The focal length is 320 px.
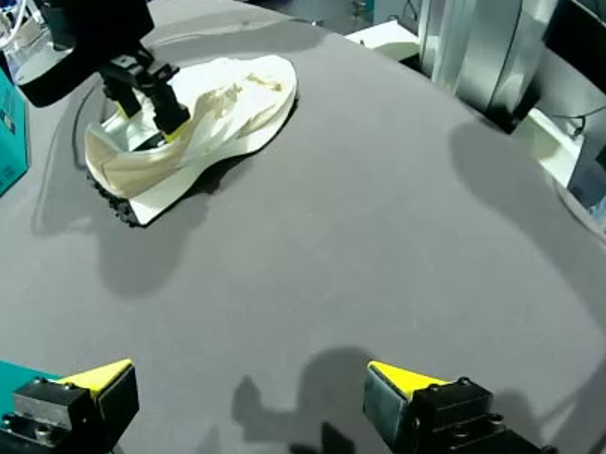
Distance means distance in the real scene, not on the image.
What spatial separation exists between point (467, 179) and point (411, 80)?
0.201m

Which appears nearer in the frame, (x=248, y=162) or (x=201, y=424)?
(x=201, y=424)

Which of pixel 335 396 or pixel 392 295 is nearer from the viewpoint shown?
pixel 335 396

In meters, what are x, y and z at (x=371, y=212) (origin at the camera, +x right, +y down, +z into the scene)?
(0.070, -0.016, 0.320)

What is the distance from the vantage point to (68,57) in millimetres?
152

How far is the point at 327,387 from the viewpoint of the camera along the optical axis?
23.6cm

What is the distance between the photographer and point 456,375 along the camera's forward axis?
9.19 inches

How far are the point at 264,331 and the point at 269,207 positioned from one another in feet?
0.421

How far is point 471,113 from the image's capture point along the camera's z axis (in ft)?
1.325

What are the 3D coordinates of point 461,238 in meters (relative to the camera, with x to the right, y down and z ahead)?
(0.165, 0.010, 0.302)

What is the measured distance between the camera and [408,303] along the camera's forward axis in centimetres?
27.0

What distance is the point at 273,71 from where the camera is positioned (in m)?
0.364

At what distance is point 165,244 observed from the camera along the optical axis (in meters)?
0.308

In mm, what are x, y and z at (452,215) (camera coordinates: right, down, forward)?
(161, -15, 316)

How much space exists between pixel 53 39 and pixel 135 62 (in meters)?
0.079

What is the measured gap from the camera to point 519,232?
0.303 m

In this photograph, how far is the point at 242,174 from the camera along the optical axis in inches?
13.83

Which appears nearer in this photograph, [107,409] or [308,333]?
[107,409]

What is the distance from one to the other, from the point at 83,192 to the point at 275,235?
0.914ft

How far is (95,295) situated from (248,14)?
0.665 meters

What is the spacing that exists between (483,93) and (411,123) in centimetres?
49.1

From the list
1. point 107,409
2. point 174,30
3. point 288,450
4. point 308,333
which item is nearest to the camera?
point 107,409

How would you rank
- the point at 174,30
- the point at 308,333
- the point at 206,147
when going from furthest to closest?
the point at 174,30, the point at 206,147, the point at 308,333
